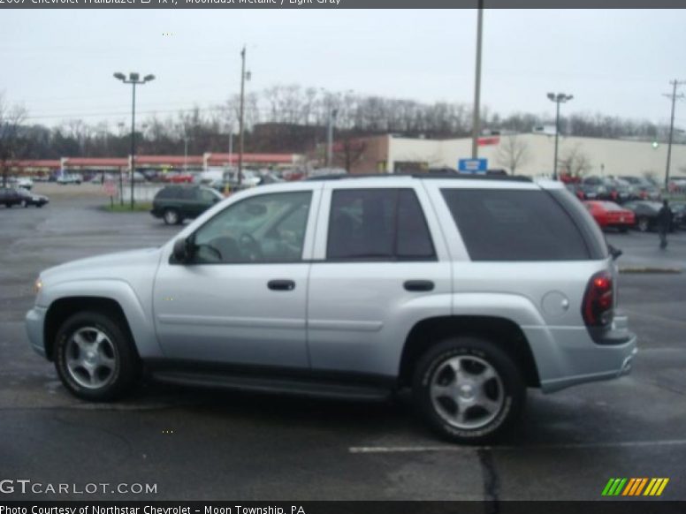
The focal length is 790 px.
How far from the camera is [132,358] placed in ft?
21.0

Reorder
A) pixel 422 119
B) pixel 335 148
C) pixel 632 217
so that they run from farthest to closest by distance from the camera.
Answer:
pixel 422 119
pixel 335 148
pixel 632 217

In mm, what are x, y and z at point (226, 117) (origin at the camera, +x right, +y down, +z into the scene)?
(-9723, -11646, 66294)

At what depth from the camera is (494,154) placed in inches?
2853

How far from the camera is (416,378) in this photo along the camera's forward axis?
5626 mm

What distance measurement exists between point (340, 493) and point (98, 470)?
1541 millimetres

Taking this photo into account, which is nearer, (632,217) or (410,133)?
(632,217)

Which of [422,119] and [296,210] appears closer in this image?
[296,210]

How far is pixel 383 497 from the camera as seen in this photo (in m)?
4.66

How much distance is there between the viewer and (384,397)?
5.70 metres

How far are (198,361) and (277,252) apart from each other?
1064 mm

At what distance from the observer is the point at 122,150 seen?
60648 mm

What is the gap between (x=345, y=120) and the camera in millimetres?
69337

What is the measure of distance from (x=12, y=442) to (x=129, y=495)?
133cm

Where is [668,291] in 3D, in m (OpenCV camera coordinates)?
(6.24, 0.67, 15.23)

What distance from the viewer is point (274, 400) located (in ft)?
22.0

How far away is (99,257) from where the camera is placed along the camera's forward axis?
6.65m

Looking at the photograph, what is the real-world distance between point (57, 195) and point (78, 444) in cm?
6547

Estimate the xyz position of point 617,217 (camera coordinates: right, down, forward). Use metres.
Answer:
(12.79, -1.83, 37.02)

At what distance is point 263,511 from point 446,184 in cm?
273

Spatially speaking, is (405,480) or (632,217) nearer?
(405,480)

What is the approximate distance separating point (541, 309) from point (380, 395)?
50.7 inches

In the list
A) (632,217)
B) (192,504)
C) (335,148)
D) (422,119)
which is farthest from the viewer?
(422,119)
